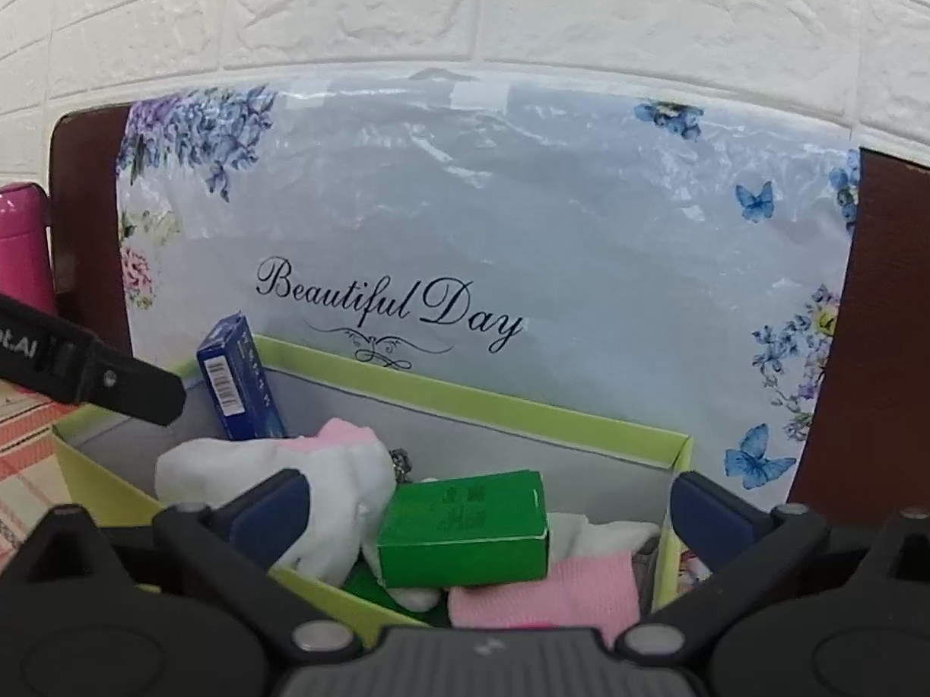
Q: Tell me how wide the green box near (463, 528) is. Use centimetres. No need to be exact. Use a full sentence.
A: Measured across, the green box near (463, 528) comes to 7 centimetres.
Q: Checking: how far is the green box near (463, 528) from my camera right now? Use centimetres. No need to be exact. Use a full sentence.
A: From the lens, the green box near (463, 528) is about 20 centimetres away.
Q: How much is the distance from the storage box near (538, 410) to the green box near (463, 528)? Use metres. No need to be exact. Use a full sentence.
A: The estimated distance from the green box near (463, 528) to the storage box near (538, 410) is 0.10 metres.
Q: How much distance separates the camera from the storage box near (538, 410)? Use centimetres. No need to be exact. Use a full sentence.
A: The distance from the camera to the storage box near (538, 410) is 29 centimetres.
